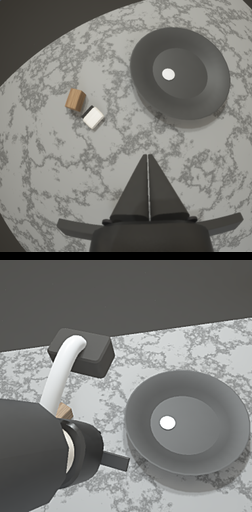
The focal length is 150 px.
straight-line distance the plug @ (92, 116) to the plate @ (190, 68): 20.1 centimeters
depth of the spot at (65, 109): 26.4 centimeters
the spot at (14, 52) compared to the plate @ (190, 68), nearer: The plate @ (190, 68)
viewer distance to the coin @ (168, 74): 24.8 centimeters
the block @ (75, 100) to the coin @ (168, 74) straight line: 16.9 centimeters
